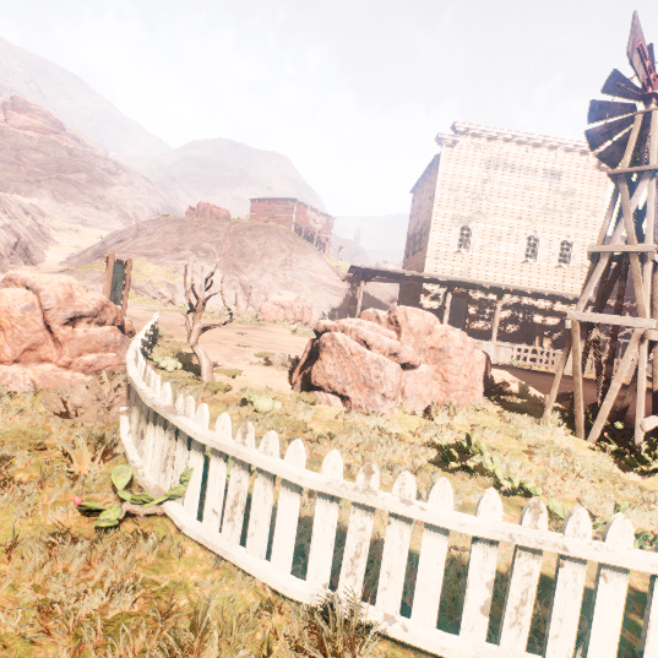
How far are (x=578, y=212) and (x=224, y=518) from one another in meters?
25.6

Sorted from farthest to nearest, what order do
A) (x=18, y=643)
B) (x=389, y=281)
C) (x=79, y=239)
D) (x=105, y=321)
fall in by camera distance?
1. (x=79, y=239)
2. (x=389, y=281)
3. (x=105, y=321)
4. (x=18, y=643)

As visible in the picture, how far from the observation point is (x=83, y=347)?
6606mm

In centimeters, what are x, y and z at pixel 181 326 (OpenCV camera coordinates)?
(-613, -14, 1687)

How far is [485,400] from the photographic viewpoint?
9.50 meters

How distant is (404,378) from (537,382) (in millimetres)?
8676

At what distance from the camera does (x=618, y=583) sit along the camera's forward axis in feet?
7.15

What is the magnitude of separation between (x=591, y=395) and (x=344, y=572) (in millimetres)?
13452

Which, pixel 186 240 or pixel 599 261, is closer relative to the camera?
pixel 599 261

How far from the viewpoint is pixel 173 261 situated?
31525 millimetres

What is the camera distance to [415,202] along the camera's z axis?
27971mm

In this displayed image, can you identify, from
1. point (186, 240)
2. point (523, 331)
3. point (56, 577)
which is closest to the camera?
point (56, 577)

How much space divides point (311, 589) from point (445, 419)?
5006mm

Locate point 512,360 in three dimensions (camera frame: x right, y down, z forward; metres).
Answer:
(8.99, 1.52, 18.70)

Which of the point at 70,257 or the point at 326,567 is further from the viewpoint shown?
the point at 70,257

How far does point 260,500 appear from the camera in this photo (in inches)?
113

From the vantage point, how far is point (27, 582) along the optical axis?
2.62 m

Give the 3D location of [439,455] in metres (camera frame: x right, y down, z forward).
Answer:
(1.58, 1.78, 5.57)

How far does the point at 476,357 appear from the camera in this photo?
9465mm

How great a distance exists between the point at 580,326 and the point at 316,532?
7.86 m

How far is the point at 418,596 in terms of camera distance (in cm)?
243

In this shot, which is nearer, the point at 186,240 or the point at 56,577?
the point at 56,577

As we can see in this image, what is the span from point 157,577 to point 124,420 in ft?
9.40
